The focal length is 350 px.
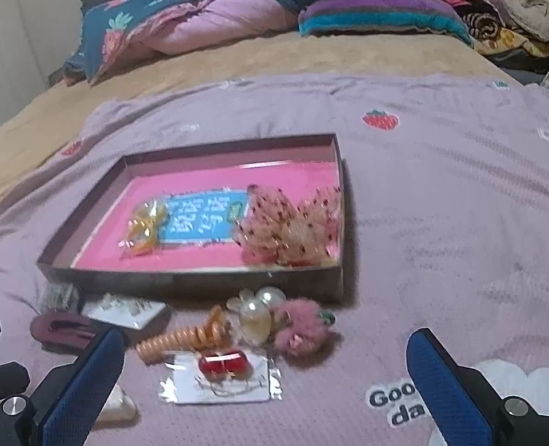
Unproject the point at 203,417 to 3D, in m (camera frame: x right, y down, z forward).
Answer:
(-0.048, 0.132, 0.209)

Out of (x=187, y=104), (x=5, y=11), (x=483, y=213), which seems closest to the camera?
(x=483, y=213)

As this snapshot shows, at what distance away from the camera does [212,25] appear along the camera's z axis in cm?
120.0

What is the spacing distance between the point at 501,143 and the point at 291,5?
1.106 m

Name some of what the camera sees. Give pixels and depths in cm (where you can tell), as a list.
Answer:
- orange coil tie (185,337)
- pink pompom (300,331): 22.6 cm
- red earring card (223,374): 22.8 cm
- dotted scrunchie (288,225): 30.1 cm
- dark tray (211,280): 27.2 cm

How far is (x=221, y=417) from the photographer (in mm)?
208

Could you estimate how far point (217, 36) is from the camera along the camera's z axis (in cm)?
122.9

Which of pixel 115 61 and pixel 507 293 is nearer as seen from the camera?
pixel 507 293

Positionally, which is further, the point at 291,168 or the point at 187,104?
the point at 187,104

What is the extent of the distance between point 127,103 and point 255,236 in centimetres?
60.8

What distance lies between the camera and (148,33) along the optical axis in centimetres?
116.2

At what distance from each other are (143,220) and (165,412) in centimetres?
21.9

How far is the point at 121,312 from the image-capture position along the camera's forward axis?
0.891ft

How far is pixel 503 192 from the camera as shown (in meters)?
0.332

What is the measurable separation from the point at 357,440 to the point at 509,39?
1.774 m

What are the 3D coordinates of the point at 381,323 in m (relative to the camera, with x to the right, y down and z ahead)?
(0.080, 0.075, 0.247)

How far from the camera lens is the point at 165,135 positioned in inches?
22.61

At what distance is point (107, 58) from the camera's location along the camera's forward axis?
1.207 m
